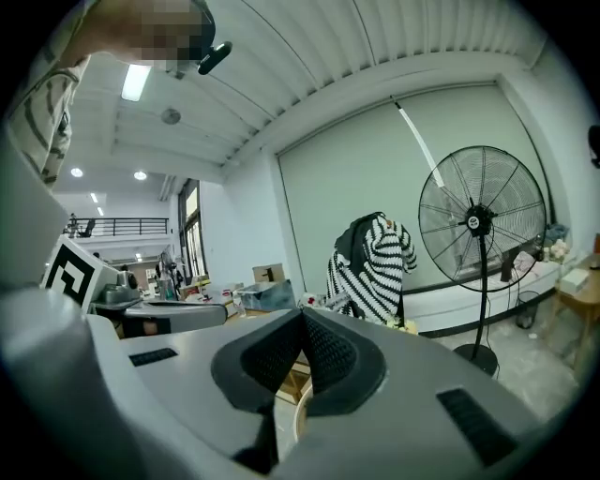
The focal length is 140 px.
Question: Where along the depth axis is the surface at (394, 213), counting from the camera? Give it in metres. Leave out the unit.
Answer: 1.20

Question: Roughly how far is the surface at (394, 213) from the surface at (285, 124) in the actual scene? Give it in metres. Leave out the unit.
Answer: 1.62

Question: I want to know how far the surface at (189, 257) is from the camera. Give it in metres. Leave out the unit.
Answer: 4.08

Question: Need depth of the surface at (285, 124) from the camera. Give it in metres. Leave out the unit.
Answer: 1.46

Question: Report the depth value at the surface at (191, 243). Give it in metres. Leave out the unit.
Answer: 3.94

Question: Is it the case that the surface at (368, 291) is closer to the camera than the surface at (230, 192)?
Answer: yes

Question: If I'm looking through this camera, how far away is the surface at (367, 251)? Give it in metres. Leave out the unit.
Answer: 0.77

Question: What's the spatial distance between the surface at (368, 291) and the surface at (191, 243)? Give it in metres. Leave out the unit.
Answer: 5.06

